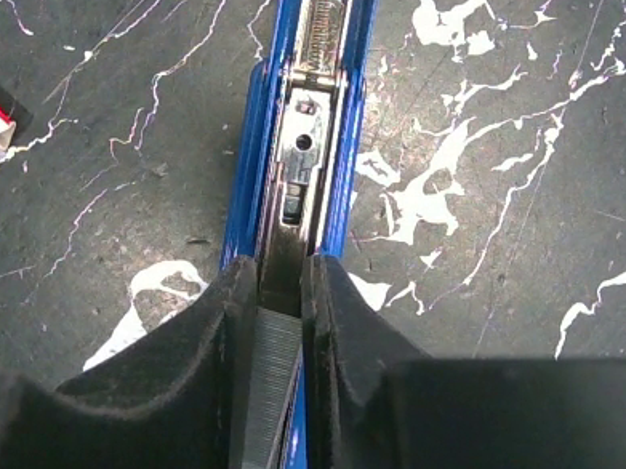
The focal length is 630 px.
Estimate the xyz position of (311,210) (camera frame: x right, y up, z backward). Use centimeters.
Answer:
(0.0, 0.6, -15.4)

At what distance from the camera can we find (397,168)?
0.182 meters

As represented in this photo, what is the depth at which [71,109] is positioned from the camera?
17.6cm

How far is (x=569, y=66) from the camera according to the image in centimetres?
18.0

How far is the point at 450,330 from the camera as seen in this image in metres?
0.190

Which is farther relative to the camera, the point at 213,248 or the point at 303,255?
the point at 213,248

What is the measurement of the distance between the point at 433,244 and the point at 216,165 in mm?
67

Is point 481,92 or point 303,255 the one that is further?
point 481,92

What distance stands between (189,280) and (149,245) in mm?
15

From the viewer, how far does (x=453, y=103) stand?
18.0 centimetres

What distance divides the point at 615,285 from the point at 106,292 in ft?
0.497

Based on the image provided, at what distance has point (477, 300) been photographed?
189mm

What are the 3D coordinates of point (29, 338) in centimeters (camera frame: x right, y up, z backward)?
(-8.2, -3.0, -18.4)

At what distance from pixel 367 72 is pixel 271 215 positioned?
54mm

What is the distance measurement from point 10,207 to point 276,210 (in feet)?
0.265

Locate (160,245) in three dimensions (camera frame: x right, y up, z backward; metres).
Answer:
(-0.044, -0.003, -0.182)

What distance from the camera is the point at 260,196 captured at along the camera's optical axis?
157mm

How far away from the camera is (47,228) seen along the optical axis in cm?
18.0

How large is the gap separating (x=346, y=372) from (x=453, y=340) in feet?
0.395

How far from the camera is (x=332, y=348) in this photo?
0.089 metres
